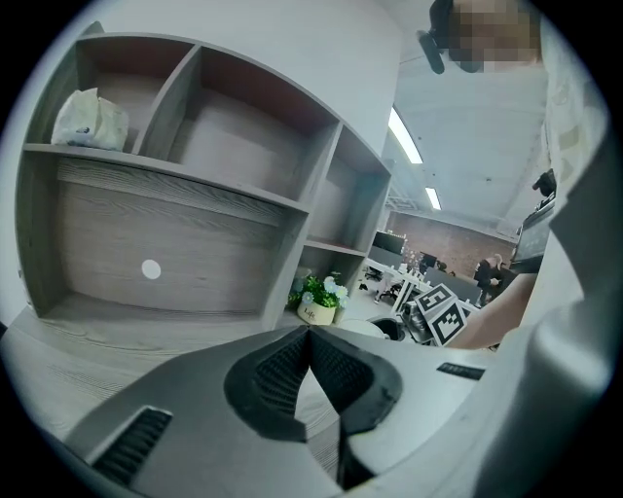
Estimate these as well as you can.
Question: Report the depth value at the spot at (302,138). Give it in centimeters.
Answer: 34.8 cm

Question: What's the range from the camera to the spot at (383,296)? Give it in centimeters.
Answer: 301.2 cm

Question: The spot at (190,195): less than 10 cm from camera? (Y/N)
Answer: N

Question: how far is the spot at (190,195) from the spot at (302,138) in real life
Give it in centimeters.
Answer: 31.7 cm

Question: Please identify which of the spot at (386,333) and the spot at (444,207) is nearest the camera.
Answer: the spot at (386,333)

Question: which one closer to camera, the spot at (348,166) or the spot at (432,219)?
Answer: the spot at (348,166)

